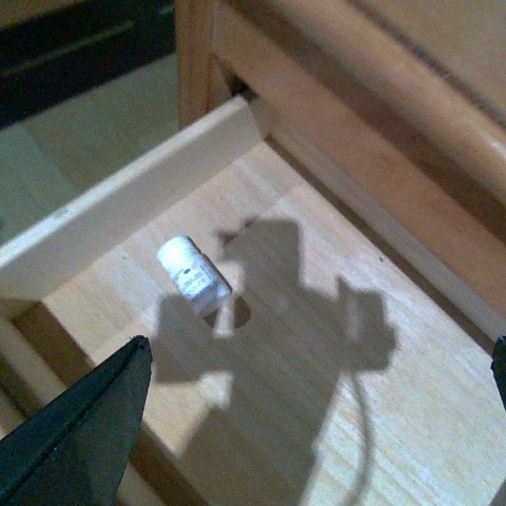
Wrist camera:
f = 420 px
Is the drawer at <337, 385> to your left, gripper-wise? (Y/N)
N
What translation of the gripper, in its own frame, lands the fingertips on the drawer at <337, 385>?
right 29 millimetres / down 154 millimetres / forward 134 millimetres
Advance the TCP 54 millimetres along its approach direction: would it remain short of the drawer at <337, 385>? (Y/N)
Y
